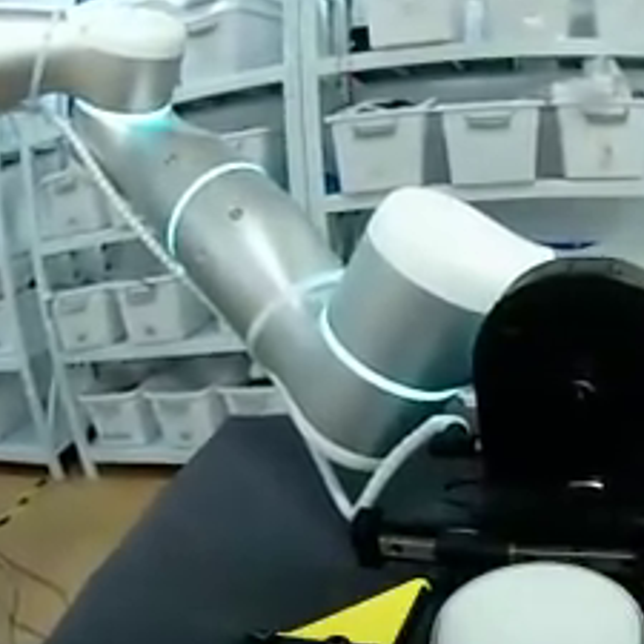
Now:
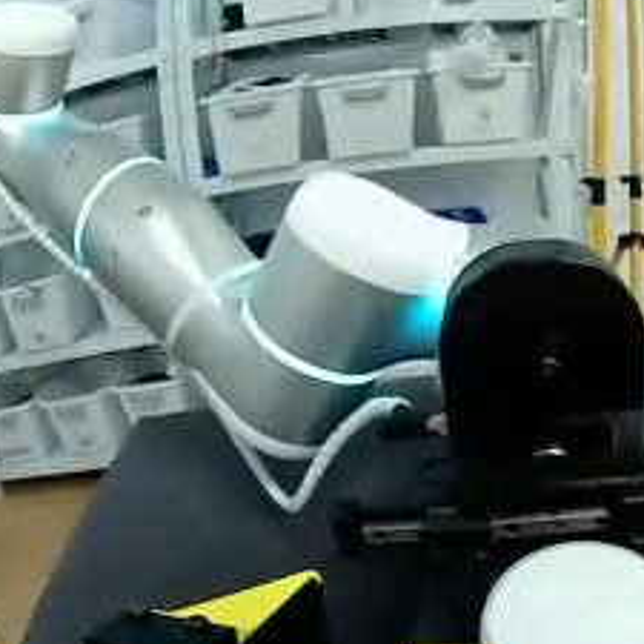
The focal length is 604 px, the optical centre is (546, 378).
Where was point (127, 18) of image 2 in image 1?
[254, 33]
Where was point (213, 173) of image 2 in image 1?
[334, 190]
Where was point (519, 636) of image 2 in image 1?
moved
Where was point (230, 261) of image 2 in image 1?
[315, 269]
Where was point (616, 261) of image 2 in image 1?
out of view
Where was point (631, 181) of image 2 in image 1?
out of view
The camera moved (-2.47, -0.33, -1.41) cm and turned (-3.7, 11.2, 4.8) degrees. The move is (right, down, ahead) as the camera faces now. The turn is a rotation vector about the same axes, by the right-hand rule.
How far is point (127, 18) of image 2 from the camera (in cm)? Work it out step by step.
In image 1: (254, 33)
Lens distortion: too large to triangulate
Estimated depth ≈ 115.7 cm
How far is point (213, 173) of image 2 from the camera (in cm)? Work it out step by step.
In image 1: (334, 190)
Lens distortion: too large to triangulate
Estimated depth ≈ 147.2 cm
